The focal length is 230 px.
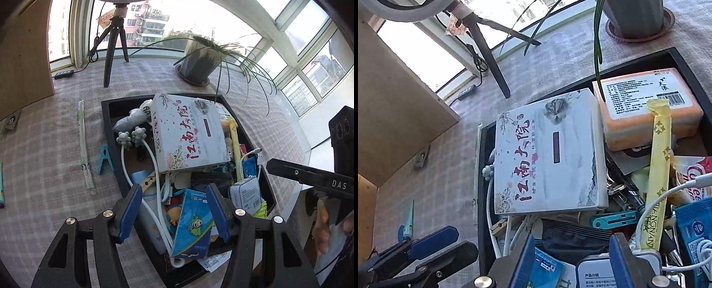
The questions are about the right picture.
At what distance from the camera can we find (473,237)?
0.359 meters

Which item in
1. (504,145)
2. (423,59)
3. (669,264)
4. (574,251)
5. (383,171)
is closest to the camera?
(669,264)

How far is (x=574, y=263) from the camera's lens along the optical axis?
193 mm

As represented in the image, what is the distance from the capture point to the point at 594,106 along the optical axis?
9.10 inches

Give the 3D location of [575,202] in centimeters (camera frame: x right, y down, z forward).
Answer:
(3.6, 5.2, 19.8)

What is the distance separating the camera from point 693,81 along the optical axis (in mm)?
215

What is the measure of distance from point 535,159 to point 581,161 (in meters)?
0.049

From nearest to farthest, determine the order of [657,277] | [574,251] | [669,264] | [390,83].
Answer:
[657,277] < [669,264] < [574,251] < [390,83]

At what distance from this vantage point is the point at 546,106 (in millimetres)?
248

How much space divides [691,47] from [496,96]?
1.295 ft

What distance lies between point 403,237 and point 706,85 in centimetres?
69.0

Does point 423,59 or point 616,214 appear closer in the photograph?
point 616,214

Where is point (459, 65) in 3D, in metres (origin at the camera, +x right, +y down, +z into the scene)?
(-0.216, -0.224, 0.603)

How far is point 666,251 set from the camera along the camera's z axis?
0.156m

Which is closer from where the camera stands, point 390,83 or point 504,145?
point 504,145

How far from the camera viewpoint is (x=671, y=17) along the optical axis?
0.321 meters

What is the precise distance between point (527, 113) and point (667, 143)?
0.152 metres

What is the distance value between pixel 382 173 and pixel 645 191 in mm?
841

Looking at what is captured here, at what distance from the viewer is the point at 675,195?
0.579 ft

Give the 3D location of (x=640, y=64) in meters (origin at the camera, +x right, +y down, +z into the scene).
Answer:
(0.134, -0.110, 0.269)

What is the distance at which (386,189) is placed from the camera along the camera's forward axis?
71.2cm

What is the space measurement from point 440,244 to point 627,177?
0.190 meters
